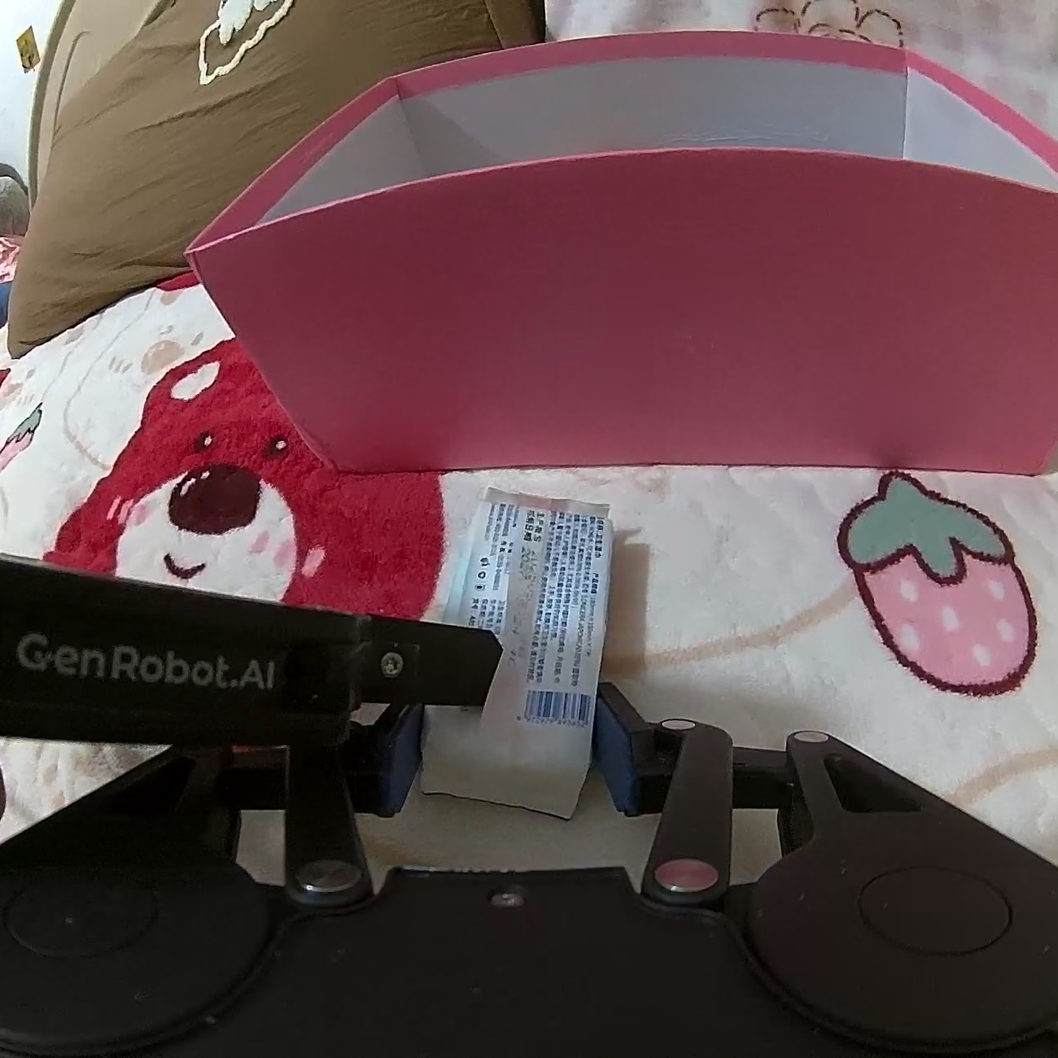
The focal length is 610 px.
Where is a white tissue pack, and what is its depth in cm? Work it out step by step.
Position in the image: (543, 603)
Opposite edges: (501, 804), (543, 498)
Apparent size = sqrt((543 - 501)^2 + (804 - 498)^2) = 309 px
True size ≈ 7.2 cm
Distance = focal length * true size / apparent size = 610 * 7.2 / 309 = 14.2 cm
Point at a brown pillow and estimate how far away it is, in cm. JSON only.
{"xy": [185, 163], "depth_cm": 36.4}
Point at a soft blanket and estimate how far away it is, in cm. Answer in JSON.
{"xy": [754, 570], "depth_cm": 16.7}
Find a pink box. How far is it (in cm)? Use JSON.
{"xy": [673, 326], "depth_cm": 14.8}
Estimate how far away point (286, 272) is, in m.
0.150
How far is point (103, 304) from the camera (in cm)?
45.2
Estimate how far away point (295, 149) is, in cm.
18.9
